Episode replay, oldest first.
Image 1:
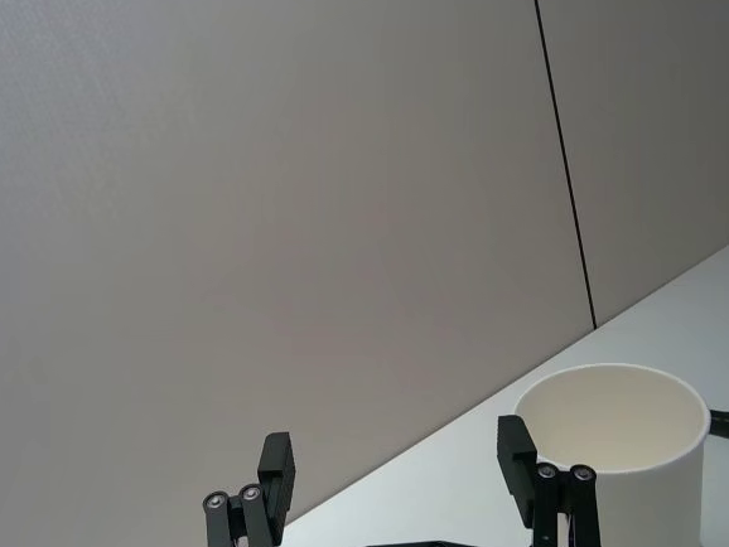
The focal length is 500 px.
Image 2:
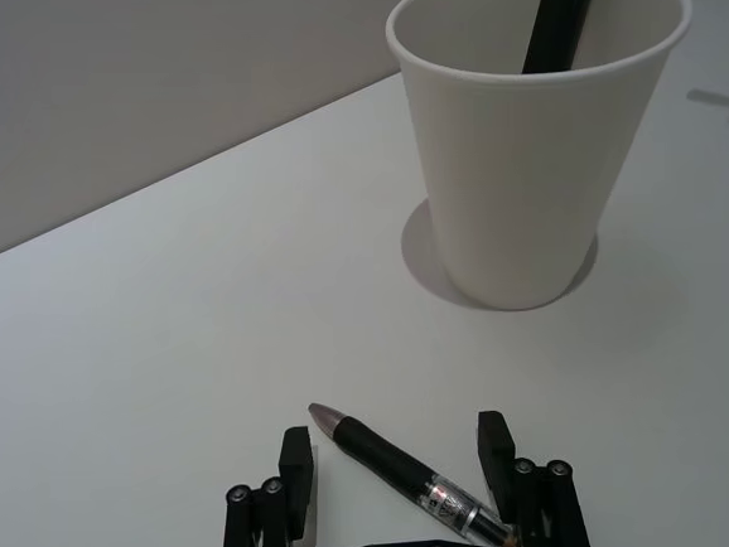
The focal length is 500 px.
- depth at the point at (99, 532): 184 mm
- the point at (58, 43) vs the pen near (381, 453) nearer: the pen near (381, 453)
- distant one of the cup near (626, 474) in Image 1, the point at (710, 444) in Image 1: the point at (710, 444) in Image 1
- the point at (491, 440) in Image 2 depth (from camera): 161 mm
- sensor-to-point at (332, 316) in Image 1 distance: 391 mm
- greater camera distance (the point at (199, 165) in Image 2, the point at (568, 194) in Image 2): the point at (199, 165) in Image 2
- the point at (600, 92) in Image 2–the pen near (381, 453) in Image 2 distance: 131 mm
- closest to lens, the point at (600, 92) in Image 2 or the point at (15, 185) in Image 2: the point at (600, 92) in Image 2
